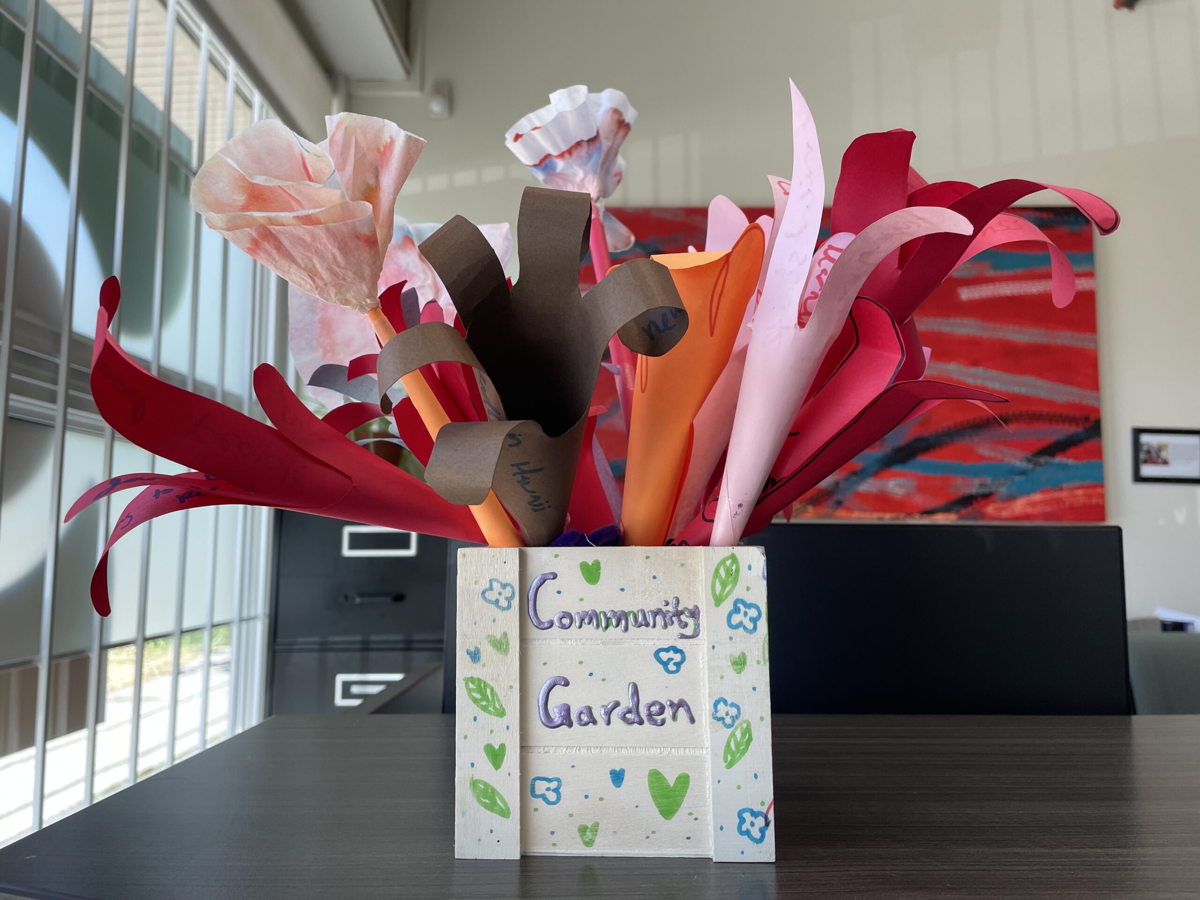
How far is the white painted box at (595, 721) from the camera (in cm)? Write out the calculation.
Edges: (456, 703), (770, 703)
Actual size ≈ 15.1 cm
Size in the image = 770 − 456 = 314 px
Focal length ≈ 830 px
Depth = focal length × actual size / size in the image = 830 × 15.1 / 314 = 39.9 cm
